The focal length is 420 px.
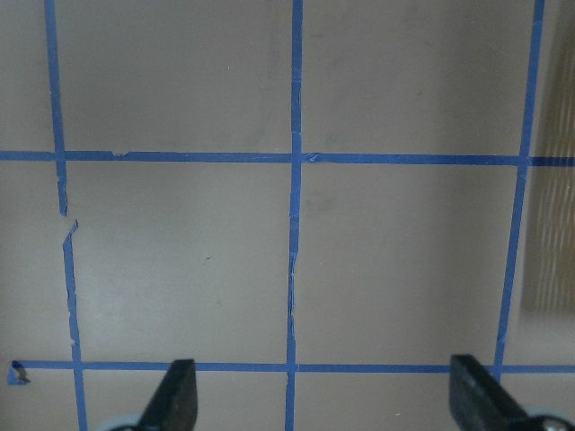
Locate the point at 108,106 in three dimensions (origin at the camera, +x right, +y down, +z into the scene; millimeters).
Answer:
(-183, -111, 422)

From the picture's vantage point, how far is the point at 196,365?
0.48 metres

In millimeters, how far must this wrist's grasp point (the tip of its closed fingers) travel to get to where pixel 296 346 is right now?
328

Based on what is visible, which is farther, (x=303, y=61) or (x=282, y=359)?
(x=282, y=359)

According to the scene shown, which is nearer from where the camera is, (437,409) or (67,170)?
(67,170)

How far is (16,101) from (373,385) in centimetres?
49.2

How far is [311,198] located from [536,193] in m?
0.24

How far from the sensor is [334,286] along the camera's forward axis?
461 mm

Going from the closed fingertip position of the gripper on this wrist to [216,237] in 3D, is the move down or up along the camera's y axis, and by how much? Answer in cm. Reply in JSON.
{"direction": "up", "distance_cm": 3.4}

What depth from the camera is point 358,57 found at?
0.41 m

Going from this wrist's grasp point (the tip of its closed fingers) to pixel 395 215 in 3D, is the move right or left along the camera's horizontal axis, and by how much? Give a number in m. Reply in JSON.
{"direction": "right", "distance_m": 0.102}

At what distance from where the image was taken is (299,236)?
0.45 metres

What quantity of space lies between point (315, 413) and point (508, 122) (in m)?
0.39

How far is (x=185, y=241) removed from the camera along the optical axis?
1.478 ft

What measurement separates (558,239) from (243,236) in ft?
1.12

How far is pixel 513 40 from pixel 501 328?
1.007 feet

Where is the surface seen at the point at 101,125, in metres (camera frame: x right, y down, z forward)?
(-0.192, -0.092, 0.426)

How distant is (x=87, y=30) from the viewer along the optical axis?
1.339 ft

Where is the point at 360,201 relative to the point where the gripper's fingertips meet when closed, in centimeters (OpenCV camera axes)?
(6.4, -7.2, 28.3)

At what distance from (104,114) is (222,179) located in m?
0.14

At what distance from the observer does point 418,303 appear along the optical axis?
46.5 cm

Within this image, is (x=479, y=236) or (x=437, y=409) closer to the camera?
(x=479, y=236)

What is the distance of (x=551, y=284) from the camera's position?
46.2cm

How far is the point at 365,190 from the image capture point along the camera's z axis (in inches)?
17.35

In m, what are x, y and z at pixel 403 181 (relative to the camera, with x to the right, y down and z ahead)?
(0.120, -0.035, 0.439)
